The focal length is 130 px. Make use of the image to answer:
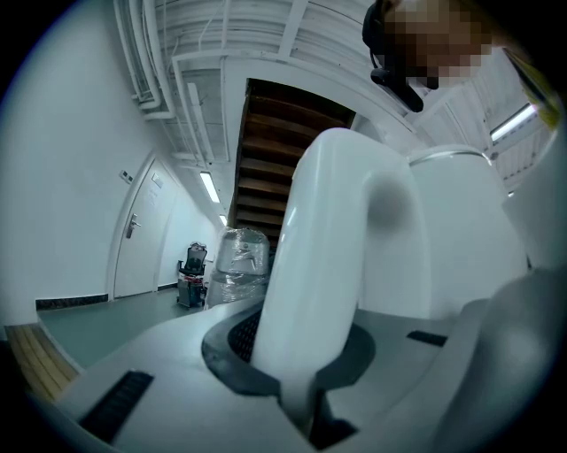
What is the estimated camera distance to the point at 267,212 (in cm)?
220.6

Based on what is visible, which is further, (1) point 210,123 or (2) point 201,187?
(2) point 201,187

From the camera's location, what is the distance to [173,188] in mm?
2079

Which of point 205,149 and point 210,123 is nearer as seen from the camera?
point 210,123

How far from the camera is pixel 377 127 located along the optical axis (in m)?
1.099

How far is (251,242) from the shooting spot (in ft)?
4.067

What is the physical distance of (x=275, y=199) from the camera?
2.069 meters

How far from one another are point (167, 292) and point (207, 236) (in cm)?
217.8

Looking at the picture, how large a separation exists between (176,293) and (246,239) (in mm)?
2394

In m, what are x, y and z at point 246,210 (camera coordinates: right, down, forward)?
(-0.618, -0.297, 2.142)

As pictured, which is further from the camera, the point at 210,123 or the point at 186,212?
the point at 186,212

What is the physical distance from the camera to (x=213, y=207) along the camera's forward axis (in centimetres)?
404.0

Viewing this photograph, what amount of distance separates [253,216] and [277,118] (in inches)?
57.36

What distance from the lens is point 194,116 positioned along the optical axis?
120.4 cm

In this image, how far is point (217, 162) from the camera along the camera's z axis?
2.071 m

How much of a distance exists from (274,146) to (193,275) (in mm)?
3554

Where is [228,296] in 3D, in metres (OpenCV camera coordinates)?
(-0.497, 0.611, 1.058)
